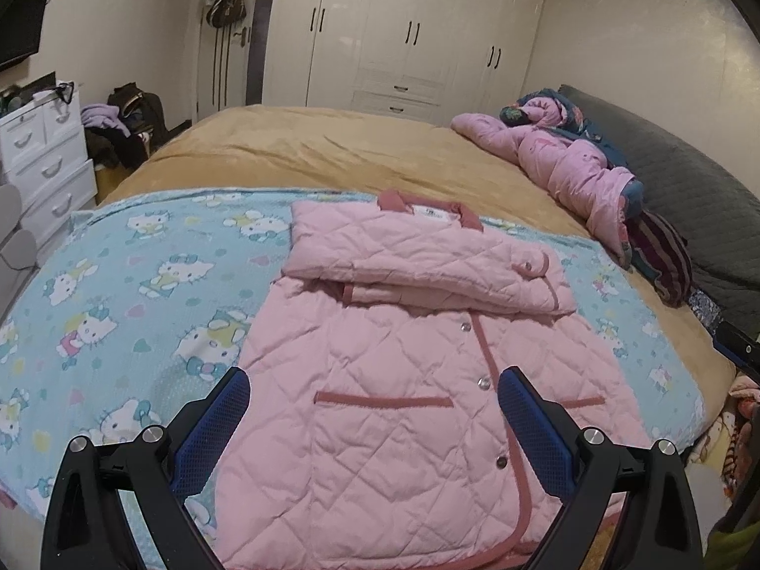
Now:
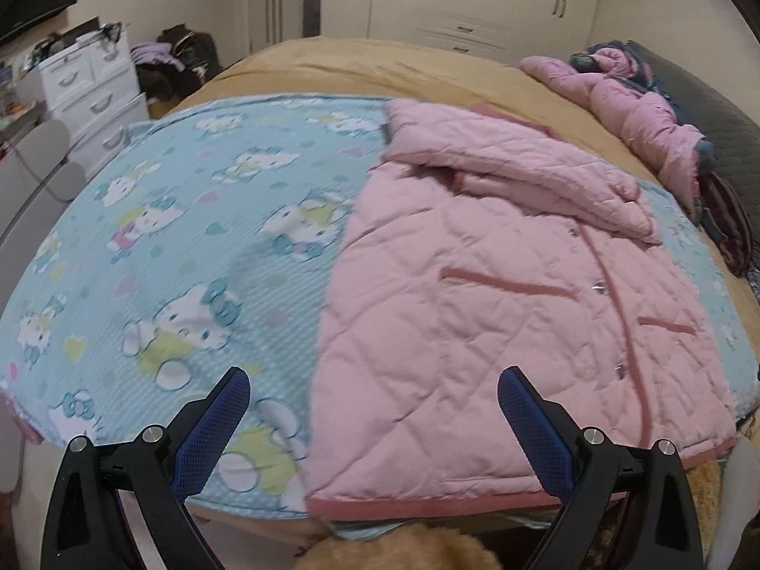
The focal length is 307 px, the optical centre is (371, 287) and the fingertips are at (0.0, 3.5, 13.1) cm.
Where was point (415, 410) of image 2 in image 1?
[289, 510]
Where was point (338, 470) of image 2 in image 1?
[235, 549]
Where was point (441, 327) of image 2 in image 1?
[312, 445]
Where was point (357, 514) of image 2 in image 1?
out of view
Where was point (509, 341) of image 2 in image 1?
[373, 453]
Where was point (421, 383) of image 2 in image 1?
[293, 490]
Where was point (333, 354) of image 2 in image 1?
[226, 469]
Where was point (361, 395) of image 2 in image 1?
[247, 499]
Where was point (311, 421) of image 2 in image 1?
[215, 515]
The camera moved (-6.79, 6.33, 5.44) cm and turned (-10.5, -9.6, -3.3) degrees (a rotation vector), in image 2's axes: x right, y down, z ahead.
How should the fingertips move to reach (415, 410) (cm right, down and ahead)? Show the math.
Same point in image 1: (289, 510)
Lens distortion: too large to triangulate
Depth by eye: about 18.1 cm
Right of the camera: about 2.8 cm
Down from the camera: about 7.7 cm
Offset = (right, down, depth) - fingertips = (2.8, 7.7, 18.1) - (0.0, 3.5, 13.1) = (2.8, 4.2, 5.0) cm
Between the fingers? no
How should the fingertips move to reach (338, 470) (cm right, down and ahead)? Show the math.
Same point in image 1: (235, 549)
Lens distortion: too large to triangulate
Depth by eye: about 15.0 cm
Right of the camera: about -1.9 cm
Down from the camera: about 10.3 cm
Offset = (right, down, depth) - fingertips = (-1.9, 10.3, 15.0) - (0.0, 3.5, 13.1) = (-1.9, 6.8, 1.9) cm
Between the fingers? no
